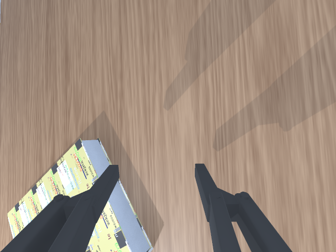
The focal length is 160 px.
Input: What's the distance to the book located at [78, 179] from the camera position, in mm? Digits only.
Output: 178
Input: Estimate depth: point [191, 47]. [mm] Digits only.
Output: 154
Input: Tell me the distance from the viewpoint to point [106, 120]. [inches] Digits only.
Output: 7.8
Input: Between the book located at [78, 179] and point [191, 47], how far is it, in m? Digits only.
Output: 0.178
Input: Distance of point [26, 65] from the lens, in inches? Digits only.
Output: 11.3
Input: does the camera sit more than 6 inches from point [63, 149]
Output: Yes.
